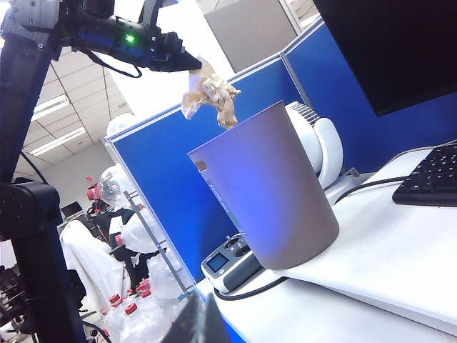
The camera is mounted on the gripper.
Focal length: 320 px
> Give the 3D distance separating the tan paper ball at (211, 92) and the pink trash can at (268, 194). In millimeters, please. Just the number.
202
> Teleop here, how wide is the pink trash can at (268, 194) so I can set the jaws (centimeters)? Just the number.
16.8
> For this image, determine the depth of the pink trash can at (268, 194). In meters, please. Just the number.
0.522
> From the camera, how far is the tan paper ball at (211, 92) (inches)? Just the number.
22.2
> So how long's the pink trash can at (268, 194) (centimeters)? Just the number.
25.2
